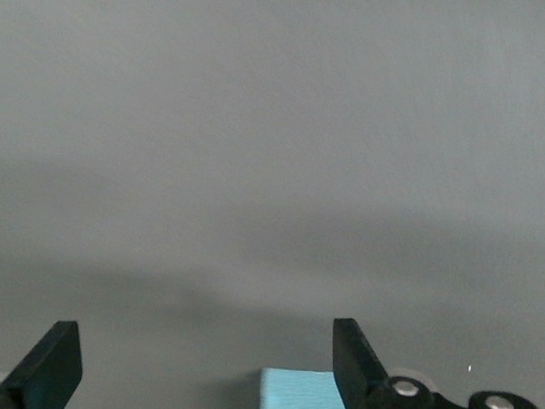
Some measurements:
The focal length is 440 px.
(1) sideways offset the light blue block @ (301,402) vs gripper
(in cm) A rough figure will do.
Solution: Right: 5 cm
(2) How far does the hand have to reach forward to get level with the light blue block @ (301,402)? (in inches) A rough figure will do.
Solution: 4 in
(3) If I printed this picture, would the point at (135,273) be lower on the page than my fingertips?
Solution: No
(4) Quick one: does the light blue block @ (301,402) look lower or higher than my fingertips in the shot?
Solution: Lower
